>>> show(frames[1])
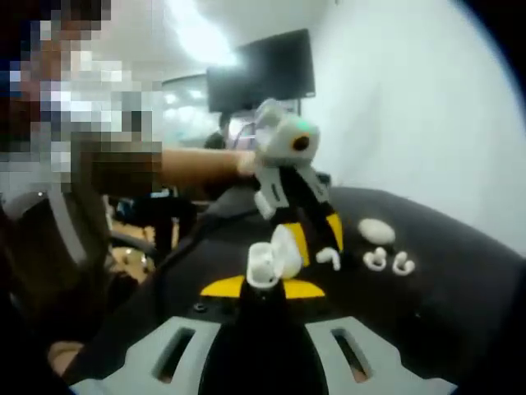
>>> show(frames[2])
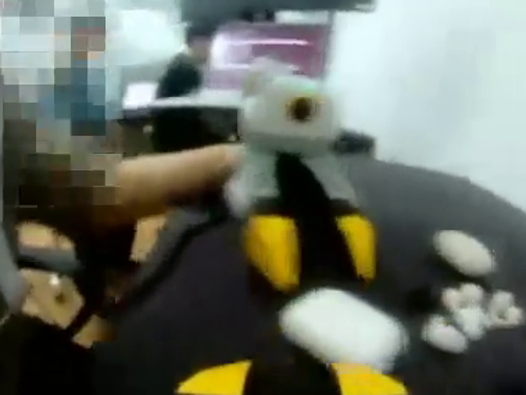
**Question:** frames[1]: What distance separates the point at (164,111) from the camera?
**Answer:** approx. 218.7 cm

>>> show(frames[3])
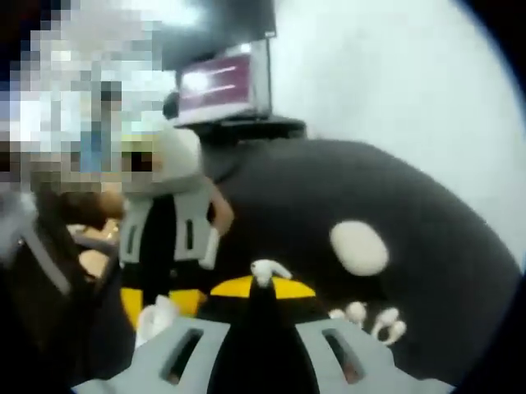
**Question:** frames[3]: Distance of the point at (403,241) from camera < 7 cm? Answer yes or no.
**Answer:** no

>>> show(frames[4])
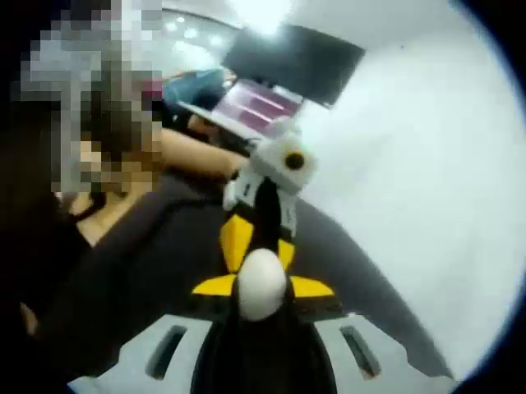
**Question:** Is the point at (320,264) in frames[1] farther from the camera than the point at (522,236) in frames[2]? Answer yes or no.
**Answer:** no

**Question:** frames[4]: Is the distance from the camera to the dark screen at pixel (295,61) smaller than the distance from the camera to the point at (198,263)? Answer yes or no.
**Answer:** no

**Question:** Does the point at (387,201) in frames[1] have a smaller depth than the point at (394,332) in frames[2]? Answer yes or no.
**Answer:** no

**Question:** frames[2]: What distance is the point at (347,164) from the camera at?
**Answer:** approx. 62.2 cm

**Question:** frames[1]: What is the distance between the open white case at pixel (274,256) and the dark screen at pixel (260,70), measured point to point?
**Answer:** approx. 84.5 cm

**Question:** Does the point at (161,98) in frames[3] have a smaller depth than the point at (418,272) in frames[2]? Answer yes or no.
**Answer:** no

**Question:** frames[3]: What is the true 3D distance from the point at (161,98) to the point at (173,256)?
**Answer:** approx. 231.5 cm

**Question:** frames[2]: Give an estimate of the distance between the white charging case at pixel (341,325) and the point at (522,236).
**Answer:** approx. 40.6 cm

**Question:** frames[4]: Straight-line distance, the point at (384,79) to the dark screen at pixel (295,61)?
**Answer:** approx. 79.5 cm

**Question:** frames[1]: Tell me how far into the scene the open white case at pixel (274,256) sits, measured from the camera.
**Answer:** approx. 12.4 cm

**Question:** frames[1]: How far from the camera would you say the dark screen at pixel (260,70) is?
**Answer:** approx. 66.6 cm

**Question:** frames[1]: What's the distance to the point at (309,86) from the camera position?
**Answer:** approx. 57.2 cm

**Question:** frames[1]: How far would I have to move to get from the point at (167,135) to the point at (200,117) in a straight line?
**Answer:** approx. 59.2 cm

